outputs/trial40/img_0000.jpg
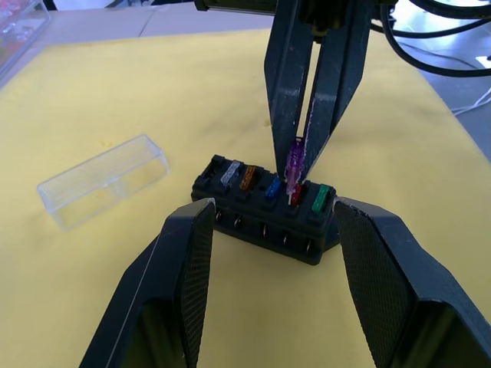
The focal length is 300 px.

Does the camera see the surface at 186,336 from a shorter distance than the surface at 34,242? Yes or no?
yes
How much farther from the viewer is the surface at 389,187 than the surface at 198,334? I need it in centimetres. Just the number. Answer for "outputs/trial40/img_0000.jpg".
14.9
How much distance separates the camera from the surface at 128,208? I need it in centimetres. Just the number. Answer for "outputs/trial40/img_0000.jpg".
22.4
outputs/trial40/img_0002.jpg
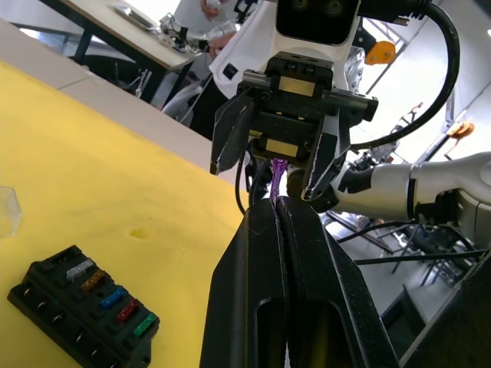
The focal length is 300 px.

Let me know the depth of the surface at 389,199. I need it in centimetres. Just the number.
33.9
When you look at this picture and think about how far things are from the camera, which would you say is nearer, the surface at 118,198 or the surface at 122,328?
surface at 122,328
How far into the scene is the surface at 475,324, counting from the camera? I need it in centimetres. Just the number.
21.9
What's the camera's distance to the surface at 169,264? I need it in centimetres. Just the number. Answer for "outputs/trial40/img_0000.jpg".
6.3
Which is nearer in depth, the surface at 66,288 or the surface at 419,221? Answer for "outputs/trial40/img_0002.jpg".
surface at 66,288
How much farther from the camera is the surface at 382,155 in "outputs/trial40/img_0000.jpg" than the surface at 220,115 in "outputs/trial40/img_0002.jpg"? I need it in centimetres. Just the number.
9.8
